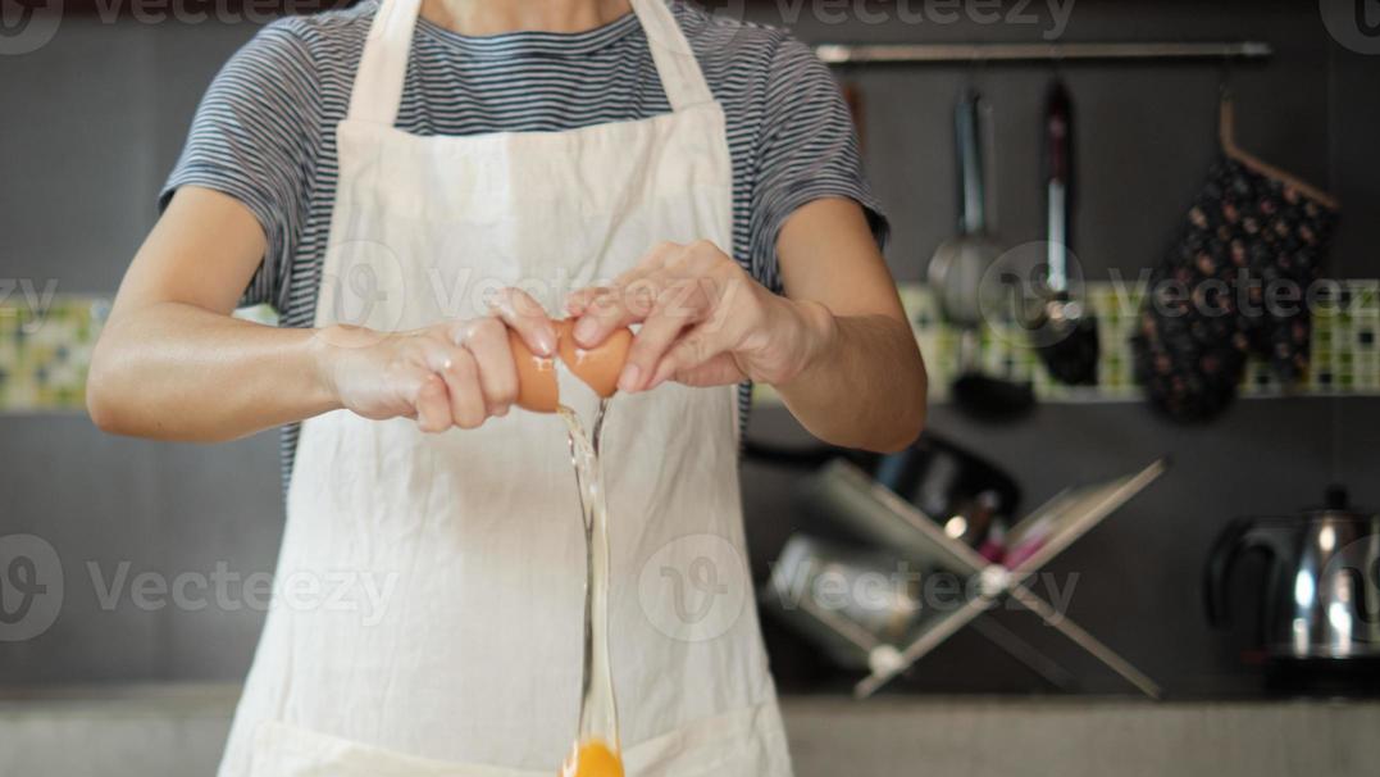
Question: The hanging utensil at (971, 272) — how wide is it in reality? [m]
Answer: Around 0.08 m across.

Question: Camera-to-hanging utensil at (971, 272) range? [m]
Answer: The camera is 3.20 m from the hanging utensil at (971, 272).

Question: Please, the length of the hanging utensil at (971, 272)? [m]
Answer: Somewhere around 0.38 m.

